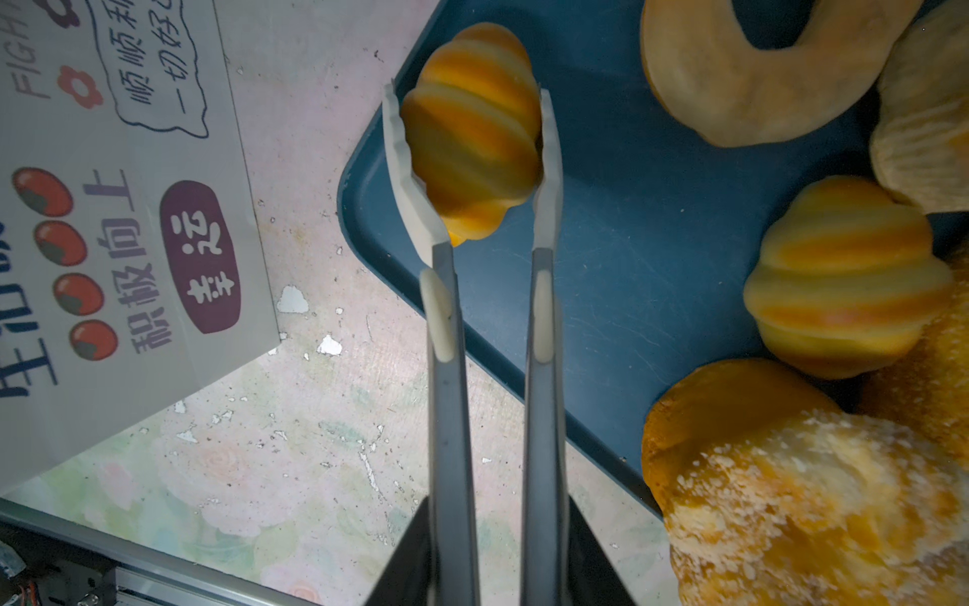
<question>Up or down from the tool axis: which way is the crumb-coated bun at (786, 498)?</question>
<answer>Down</answer>
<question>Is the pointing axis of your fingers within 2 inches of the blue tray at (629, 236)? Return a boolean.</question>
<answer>False</answer>
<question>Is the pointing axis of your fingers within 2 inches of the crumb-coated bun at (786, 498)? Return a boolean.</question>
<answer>False</answer>
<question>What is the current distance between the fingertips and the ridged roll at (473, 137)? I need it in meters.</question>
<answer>Around 0.118 meters</answer>
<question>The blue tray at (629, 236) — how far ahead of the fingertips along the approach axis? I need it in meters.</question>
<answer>Around 0.120 meters</answer>
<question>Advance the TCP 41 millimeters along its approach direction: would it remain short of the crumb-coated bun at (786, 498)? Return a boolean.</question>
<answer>False</answer>
